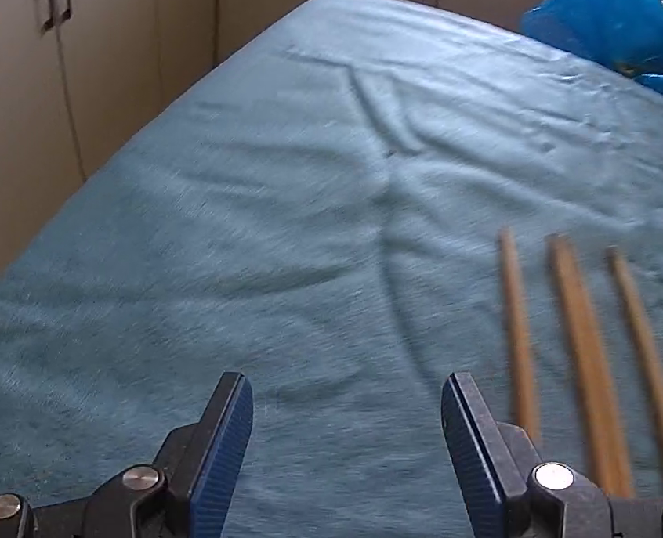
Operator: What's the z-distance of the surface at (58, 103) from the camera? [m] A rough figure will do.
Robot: 0.90
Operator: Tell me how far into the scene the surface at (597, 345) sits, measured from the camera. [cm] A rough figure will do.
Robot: 19
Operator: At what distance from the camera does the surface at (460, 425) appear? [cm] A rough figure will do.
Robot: 9
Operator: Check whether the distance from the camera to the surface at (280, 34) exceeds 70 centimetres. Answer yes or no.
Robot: No
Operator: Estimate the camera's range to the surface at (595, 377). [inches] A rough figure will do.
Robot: 7
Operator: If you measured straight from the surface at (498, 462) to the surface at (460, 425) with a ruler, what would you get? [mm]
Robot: 16
